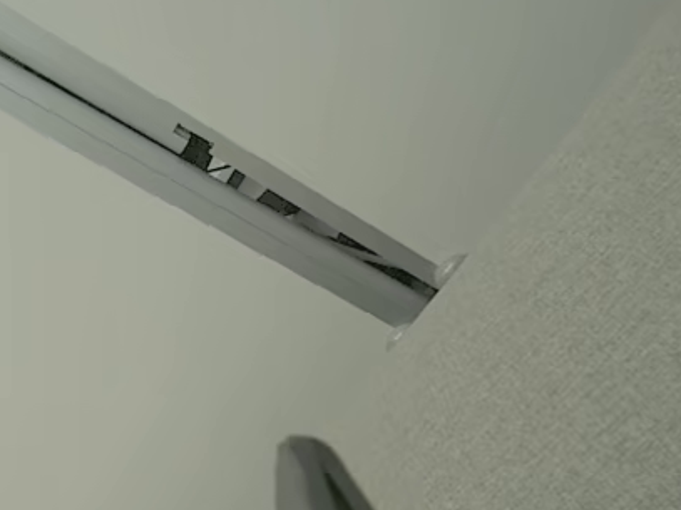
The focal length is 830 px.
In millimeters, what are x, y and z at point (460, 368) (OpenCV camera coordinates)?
(51, 51, 389)

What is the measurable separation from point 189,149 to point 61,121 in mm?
109

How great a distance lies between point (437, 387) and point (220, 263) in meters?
0.353

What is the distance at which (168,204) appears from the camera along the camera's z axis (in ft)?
2.269

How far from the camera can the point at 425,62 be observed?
69.1cm

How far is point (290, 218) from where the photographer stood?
0.729 meters

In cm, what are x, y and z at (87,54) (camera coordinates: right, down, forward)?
(-19.6, -16.1, 64.5)

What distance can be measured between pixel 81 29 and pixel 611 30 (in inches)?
15.64

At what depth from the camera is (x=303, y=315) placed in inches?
29.35

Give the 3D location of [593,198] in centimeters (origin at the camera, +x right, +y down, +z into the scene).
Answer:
(9.9, -2.2, 38.4)

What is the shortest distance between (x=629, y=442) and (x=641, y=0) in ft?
1.650

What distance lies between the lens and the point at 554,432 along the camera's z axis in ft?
1.009

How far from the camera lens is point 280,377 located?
762 millimetres

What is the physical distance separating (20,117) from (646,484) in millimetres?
543

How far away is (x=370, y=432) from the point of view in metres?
0.429

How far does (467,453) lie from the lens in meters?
0.342

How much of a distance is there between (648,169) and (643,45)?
10.0cm

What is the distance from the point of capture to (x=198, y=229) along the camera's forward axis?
70.5 centimetres
